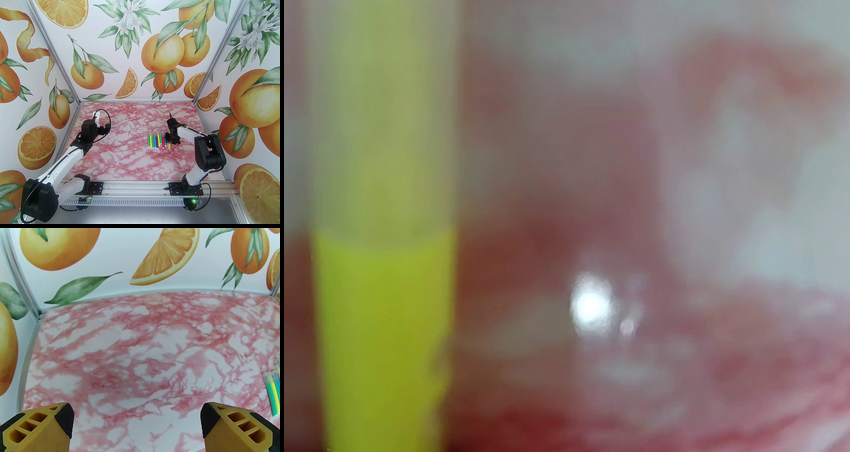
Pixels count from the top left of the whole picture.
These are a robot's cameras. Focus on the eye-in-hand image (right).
depth of the spot at <361, 417>
Give it in millimeters. Leave out the unit. -> 73
Estimate the distance from the camera to the yellow pen at pixel <383, 325>. Give it in millimeters. Leave out the unit. -> 69
So how far away from us is the spot at <845, 417> in this picture in millimeters? Leave out the unit. -> 112
Which has the larger depth value, the spot at <613, 11> or the spot at <800, 296>? -> spot at <800, 296>
Taking 86 millimeters as the threshold, is the spot at <377, 148> beyond it from the camera? Reply YES or NO. -> NO
